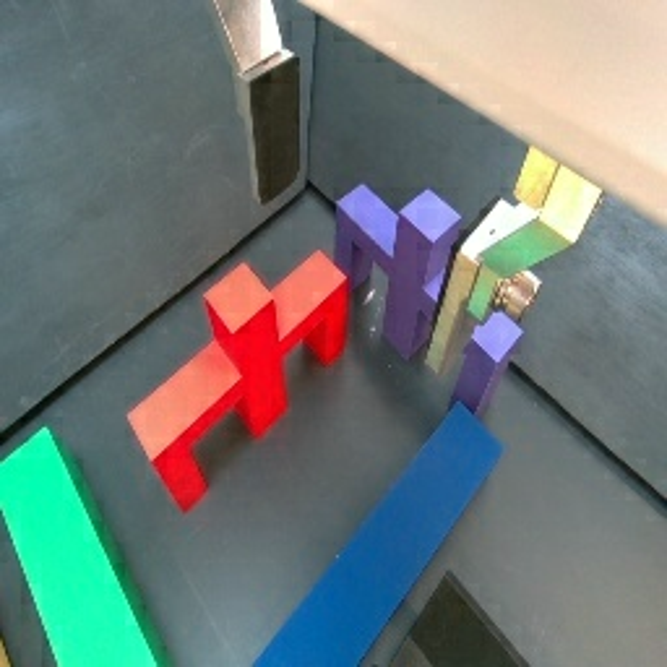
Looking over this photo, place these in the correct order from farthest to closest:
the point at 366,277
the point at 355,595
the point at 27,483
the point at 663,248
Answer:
the point at 366,277, the point at 663,248, the point at 27,483, the point at 355,595

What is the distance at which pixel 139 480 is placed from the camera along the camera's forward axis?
0.291 metres

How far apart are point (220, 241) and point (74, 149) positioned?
0.414 feet

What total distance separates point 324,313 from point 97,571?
0.596ft

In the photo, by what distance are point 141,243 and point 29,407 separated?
127mm

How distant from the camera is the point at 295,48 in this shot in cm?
42.0

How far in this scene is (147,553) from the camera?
268 millimetres

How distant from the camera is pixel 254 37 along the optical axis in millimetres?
120

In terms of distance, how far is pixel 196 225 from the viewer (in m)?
0.372

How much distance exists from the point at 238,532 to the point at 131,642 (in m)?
0.079

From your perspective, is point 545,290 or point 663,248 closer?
point 663,248

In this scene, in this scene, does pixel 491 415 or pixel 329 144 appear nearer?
pixel 491 415

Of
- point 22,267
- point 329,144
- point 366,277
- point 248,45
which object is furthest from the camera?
point 329,144

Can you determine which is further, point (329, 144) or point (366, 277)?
point (329, 144)

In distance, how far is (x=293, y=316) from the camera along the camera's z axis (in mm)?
275

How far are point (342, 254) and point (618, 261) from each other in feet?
0.673

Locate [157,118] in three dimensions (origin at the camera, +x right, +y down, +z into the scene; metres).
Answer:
(-0.145, -0.141, 0.348)

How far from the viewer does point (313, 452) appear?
30.2 centimetres

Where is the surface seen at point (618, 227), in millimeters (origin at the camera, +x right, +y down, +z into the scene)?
(210, -58, 289)

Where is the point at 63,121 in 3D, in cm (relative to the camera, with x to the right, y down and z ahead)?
(-20.2, -12.5, 31.1)

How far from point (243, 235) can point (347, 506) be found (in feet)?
0.725

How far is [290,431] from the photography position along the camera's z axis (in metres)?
0.309

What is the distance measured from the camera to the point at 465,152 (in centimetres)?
34.8
